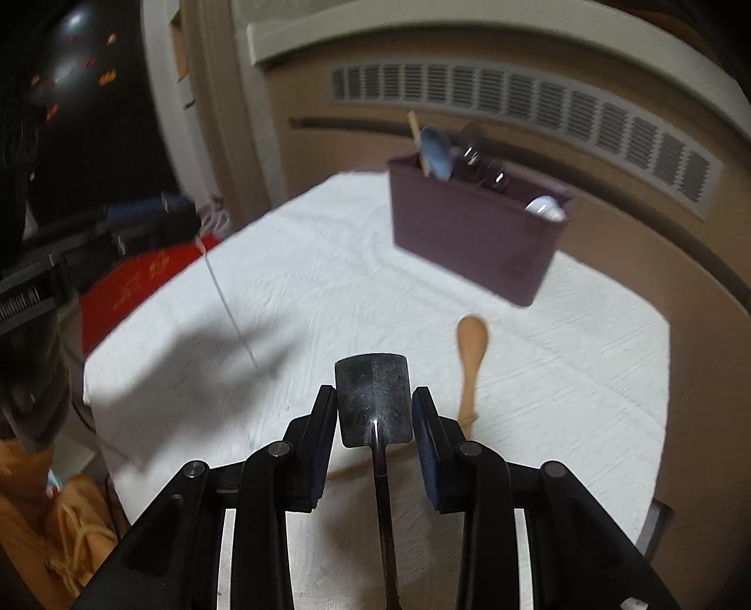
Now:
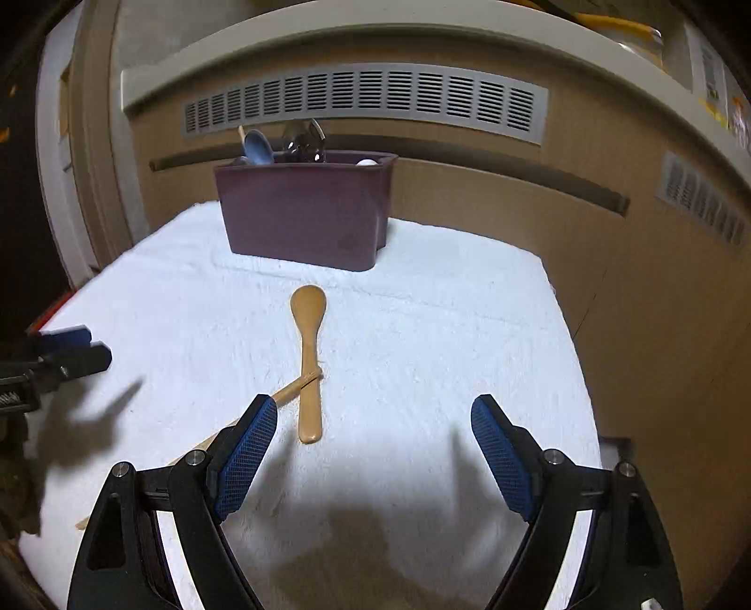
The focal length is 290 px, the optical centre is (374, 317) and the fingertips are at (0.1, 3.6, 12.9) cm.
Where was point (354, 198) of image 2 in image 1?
[532, 242]
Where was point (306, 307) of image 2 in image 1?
[471, 343]
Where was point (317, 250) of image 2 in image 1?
[483, 271]
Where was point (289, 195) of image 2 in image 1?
[470, 220]
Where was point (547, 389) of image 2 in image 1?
[630, 473]
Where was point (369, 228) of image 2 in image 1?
[537, 271]
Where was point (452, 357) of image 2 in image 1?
[576, 426]
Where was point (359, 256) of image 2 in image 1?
[521, 292]
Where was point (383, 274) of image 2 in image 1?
[538, 317]
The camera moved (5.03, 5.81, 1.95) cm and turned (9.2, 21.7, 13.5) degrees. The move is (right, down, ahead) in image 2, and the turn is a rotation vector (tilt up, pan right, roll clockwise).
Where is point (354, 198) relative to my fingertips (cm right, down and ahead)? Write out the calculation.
Match in image 1: (532, 242)
Lens distortion: large, but it has little effect on this depth
Corrected for the turn = (532, 242) rotated by (-9.2, -21.7, -13.5) degrees = (394, 277)
Parallax in y = 277 - 198 = 79 px
Pixels from centre = 277 - 317 = -40 px
Depth = (focal length × move down - pixels from centre × move ahead) / parallax = (290 × 5.81 - (-40) × 1.95) / 79 = (1684.9 - (-78)) / 79 = 1762.9 / 79 = 22.3 cm
Right of the camera ≈ -1.7 cm
Down from the camera ≈ -9.8 cm
From the fingertips = (right, down, depth) - fingertips = (-1.7, -9.8, 22.3) - (0.1, 3.6, 12.9) = (-1.8, -13.4, 9.4) cm
Between the fingers? no
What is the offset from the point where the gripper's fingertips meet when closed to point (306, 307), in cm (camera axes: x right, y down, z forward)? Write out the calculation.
Match in image 1: (471, 343)
Lens distortion: small
Corrected for the turn = (471, 343) rotated by (-9.2, -21.7, -13.5) degrees = (368, 378)
Parallax in y = 378 - 307 = 71 px
Pixels from centre = 378 - 317 = 61 px
Depth = (focal length × move down - pixels from centre × move ahead) / parallax = (290 × 5.81 - 61 × 1.95) / 71 = (1684.9 - 118.95) / 71 = 1565.95 / 71 = 22.1 cm
Right of the camera = (x - centre x) × depth / focal length = (306 - 374) × 22.1 / 290 = -5.2 cm
Down from the camera = (y - centre y) × depth / focal length = (307 - 317) × 22.1 / 290 = -0.8 cm
From the fingertips = (right, down, depth) - fingertips = (-5.2, -0.8, 22.1) - (0.1, 3.6, 12.9) = (-5.3, -4.4, 9.2) cm
Between the fingers? no
